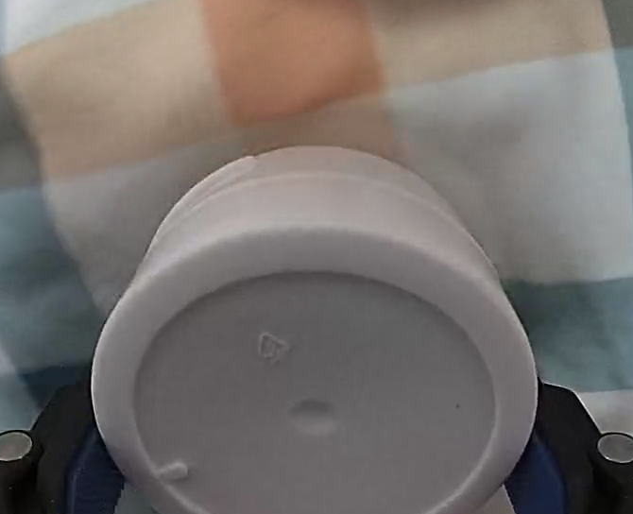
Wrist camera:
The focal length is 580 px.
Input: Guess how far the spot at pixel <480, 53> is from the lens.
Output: It's roughly 10.3 centimetres from the lens.
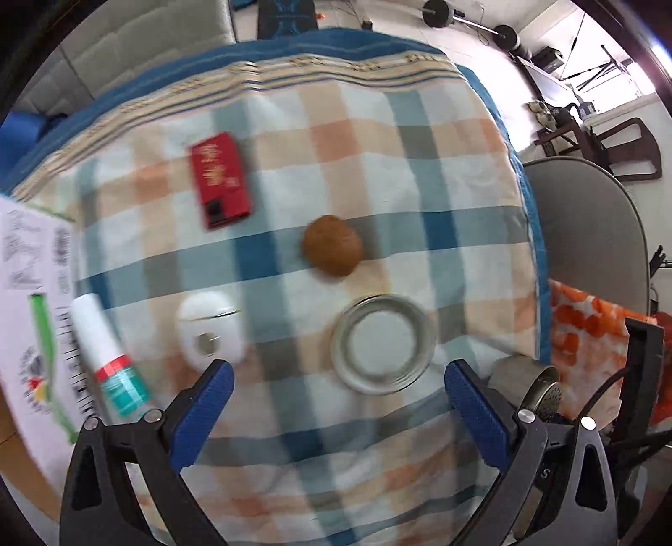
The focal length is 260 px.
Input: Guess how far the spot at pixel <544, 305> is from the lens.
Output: It's roughly 17.1 centimetres from the lens.
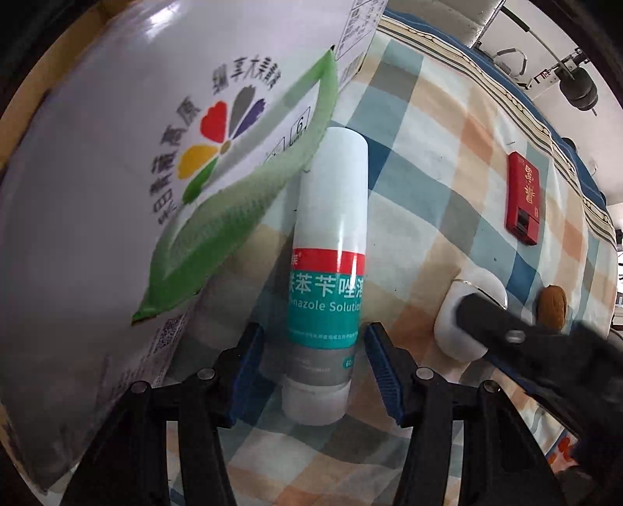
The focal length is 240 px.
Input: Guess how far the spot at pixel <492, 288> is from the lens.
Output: It's roughly 11.4 centimetres from the lens.
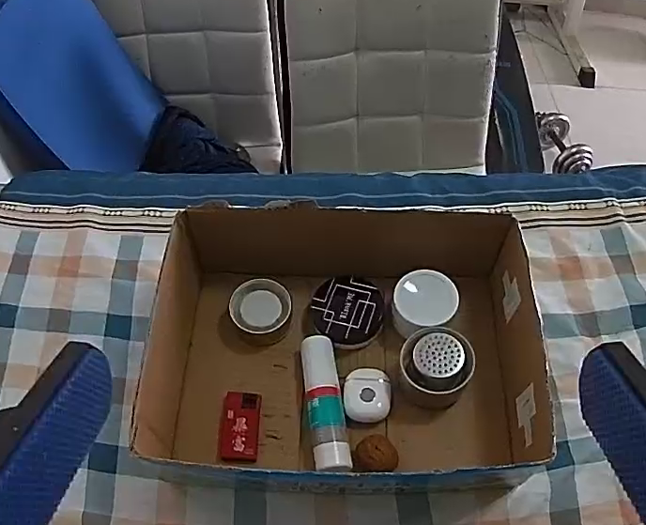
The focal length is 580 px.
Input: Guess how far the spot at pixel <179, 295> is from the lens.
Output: It's roughly 53.5 centimetres from the lens.
